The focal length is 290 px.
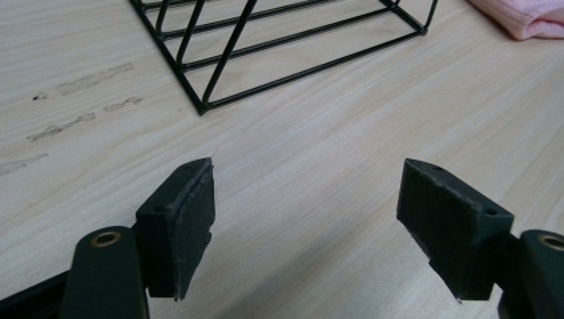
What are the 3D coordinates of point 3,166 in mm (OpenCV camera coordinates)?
(-122, 3, 125)

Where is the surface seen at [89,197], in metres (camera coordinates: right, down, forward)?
(-0.084, 0.016, 0.125)

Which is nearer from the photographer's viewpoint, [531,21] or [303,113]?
[303,113]

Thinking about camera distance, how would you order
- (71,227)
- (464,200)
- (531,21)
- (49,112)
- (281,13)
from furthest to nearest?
(531,21), (281,13), (49,112), (71,227), (464,200)

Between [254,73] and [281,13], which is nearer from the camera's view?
[254,73]

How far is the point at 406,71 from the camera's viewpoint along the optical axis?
0.205 m

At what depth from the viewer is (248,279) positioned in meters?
0.118

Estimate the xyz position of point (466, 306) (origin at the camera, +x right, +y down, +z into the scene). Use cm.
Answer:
(7.8, 6.2, 12.2)

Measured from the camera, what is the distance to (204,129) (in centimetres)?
15.2

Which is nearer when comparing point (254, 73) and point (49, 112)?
point (49, 112)

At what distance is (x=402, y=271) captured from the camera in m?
0.130

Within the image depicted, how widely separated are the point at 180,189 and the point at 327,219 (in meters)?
0.081

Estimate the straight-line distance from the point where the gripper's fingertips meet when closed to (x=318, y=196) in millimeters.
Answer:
32

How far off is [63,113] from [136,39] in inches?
2.58

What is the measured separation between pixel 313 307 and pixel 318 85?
0.414ft

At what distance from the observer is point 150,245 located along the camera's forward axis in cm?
6.6

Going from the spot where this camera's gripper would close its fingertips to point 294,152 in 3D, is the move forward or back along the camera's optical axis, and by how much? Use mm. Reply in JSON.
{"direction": "forward", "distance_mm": 40}

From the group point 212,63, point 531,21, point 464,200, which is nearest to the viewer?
point 464,200

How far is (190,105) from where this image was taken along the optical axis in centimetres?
15.8

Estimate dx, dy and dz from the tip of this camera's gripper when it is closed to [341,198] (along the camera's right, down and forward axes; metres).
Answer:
(0.020, 0.012, 0.031)

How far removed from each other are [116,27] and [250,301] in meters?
0.181

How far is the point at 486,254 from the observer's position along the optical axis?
0.068 meters

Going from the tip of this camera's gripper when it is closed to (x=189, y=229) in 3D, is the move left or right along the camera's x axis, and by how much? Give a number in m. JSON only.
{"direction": "left", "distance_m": 0.034}

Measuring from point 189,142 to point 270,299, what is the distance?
0.083 meters

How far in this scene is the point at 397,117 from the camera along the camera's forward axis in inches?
7.06

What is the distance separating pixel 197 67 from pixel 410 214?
14.3cm

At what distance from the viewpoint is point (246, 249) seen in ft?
0.407
